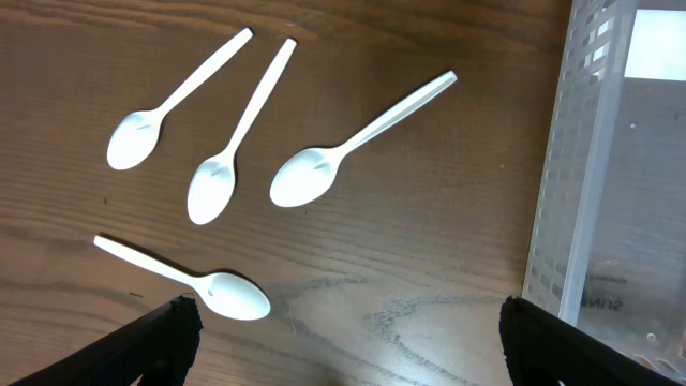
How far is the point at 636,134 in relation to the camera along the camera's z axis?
0.239m

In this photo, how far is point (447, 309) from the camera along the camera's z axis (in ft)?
0.882

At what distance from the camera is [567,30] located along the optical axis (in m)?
0.239

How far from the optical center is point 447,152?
26.0cm

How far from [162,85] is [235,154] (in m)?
0.087

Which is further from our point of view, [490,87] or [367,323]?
[367,323]

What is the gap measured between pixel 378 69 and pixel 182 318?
224 millimetres

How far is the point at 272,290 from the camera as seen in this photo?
0.946ft

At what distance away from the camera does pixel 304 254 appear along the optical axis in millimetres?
282

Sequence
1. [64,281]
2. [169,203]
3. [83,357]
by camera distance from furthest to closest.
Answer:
[64,281] → [169,203] → [83,357]

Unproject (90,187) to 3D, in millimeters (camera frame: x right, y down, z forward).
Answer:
(-227, -6, 306)

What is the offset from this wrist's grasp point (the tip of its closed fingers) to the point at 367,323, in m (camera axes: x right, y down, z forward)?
(0.018, 0.070, 0.184)

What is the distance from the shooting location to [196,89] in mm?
285

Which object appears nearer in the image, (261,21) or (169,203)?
(261,21)

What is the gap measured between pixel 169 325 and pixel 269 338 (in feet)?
0.745

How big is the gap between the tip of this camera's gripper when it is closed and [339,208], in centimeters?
18.1

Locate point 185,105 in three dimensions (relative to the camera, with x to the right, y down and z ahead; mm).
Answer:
(-133, -73, 287)

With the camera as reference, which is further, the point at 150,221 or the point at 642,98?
the point at 150,221

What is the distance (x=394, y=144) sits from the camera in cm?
26.5

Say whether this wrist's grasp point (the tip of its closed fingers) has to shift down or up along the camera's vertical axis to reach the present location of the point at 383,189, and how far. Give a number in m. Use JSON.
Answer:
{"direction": "up", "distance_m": 0.037}

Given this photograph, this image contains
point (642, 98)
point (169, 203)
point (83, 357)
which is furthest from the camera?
point (169, 203)

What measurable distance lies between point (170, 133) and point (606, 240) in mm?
347

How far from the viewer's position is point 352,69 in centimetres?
26.6

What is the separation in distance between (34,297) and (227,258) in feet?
0.656

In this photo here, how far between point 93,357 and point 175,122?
263 millimetres

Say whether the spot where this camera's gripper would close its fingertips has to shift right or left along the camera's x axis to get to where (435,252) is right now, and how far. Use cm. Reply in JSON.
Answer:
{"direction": "right", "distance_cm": 7.0}

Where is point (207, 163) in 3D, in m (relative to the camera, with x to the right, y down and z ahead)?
(-0.115, -0.025, 0.287)
